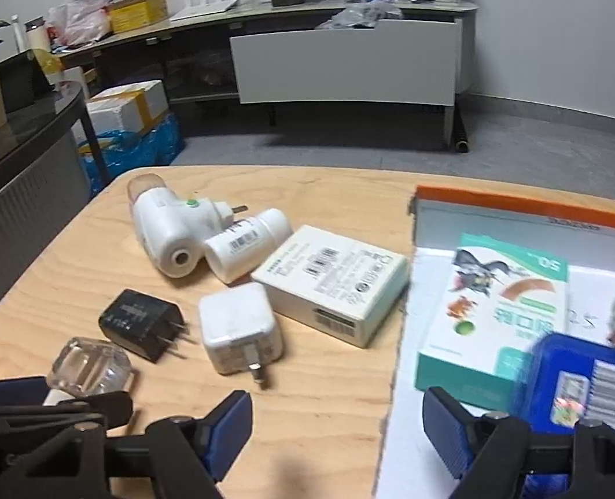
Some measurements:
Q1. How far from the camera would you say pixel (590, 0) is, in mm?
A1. around 1051mm

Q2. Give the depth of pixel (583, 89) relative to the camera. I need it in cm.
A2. around 127.1cm

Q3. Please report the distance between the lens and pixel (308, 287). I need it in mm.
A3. around 242mm

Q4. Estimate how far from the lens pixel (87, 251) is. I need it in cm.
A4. around 34.6cm

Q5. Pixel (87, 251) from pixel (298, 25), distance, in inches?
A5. around 40.4in

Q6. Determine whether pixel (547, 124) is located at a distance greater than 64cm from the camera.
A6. yes

